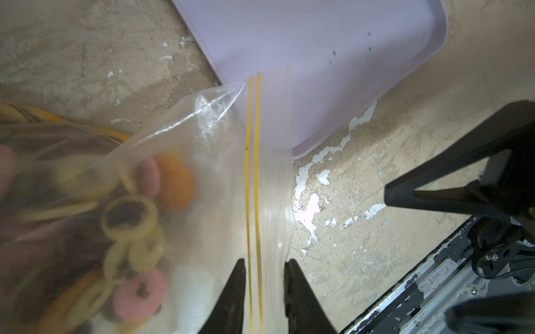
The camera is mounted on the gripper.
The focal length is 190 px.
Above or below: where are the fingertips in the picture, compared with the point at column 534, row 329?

Above.

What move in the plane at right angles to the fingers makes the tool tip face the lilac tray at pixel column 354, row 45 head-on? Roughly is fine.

Right: 9 cm / up: 10 cm.

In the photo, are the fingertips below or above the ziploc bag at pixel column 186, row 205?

Below.

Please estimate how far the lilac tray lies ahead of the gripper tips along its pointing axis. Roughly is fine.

17 cm.

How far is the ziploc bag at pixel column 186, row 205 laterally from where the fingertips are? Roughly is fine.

Left: 7 cm.

